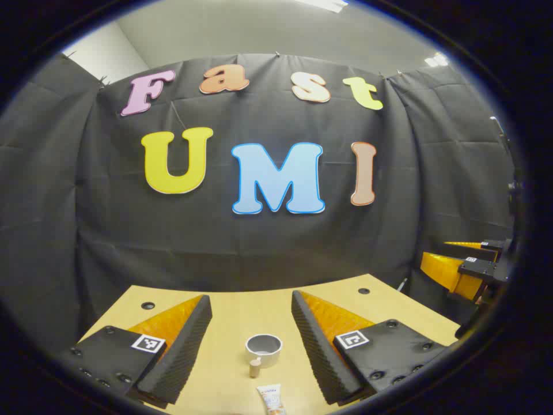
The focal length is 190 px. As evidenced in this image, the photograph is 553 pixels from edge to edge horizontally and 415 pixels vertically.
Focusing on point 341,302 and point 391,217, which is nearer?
point 341,302

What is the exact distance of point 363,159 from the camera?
3.060ft

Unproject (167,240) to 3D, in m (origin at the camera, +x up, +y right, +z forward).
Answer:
(-0.179, -0.515, 0.744)

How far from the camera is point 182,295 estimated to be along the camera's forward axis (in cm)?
62.1

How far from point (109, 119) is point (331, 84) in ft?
4.950

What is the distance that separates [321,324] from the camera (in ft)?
0.299

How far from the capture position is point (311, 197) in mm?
869

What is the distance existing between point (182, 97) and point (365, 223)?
1302mm

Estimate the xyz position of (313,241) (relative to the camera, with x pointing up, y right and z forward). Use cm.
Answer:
(-18.6, 18.6, 87.0)

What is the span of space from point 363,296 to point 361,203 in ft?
1.777

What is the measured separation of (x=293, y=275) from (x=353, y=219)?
0.449 metres

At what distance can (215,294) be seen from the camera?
69.9cm

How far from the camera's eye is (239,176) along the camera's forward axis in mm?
817

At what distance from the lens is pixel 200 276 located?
769 mm

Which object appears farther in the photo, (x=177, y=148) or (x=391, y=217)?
(x=391, y=217)

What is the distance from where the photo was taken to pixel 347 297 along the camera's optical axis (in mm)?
707

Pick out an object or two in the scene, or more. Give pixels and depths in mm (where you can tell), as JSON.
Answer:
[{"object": "small square black-and-white marker", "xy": [148, 343]}, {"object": "wooden desktop", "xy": [237, 311], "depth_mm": 586}, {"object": "toothpaste", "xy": [271, 400]}, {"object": "cup", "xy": [264, 349]}]
